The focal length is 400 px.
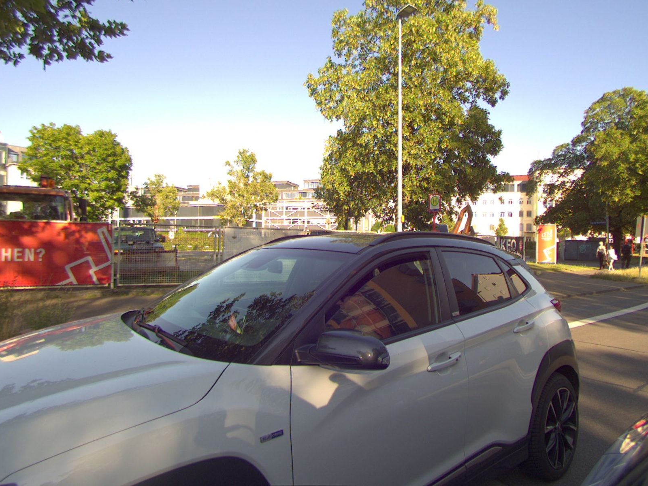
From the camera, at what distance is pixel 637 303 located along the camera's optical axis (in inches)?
444

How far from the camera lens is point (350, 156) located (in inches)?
633

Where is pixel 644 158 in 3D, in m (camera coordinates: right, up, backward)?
(16.08, 4.10, -20.83)

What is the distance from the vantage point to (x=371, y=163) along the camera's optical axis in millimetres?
19183

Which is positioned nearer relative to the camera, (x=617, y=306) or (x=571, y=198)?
(x=617, y=306)

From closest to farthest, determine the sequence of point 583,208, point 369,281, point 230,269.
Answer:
1. point 230,269
2. point 369,281
3. point 583,208

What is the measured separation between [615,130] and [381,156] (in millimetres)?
13727

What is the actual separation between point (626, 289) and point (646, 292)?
3.07 ft

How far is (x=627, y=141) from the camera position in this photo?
20831mm

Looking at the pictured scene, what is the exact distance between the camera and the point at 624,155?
21855 millimetres

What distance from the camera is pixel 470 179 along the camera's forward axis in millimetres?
18615

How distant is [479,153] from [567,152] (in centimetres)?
3176

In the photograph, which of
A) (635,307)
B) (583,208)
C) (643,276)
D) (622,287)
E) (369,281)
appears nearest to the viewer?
(369,281)

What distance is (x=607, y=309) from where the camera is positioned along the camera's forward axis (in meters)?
10.0

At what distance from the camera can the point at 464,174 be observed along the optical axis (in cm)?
1804

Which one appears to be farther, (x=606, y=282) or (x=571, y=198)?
(x=571, y=198)

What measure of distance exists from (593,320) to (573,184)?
131 feet

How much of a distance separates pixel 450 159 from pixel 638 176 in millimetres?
12321

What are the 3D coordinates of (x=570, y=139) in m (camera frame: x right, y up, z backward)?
(23.87, 9.60, -39.83)

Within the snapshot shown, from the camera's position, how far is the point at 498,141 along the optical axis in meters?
15.5

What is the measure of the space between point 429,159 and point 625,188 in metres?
14.4

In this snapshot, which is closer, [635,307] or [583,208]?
[635,307]

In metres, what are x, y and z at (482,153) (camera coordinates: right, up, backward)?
(6.39, 3.48, -16.47)
